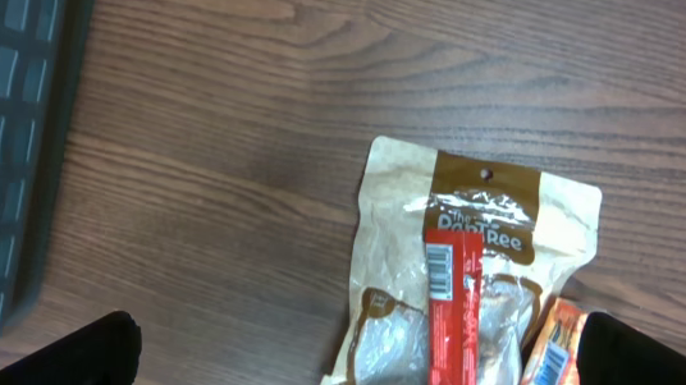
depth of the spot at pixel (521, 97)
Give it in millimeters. 269 millimeters
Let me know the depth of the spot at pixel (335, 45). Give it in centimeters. 27.6 centimeters
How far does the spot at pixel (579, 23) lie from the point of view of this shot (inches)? 10.3 inches
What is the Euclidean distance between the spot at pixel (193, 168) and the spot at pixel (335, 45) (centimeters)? 12.8 centimeters
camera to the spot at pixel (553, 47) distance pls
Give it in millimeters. 265 millimeters
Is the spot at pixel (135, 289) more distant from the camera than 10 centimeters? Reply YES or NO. YES
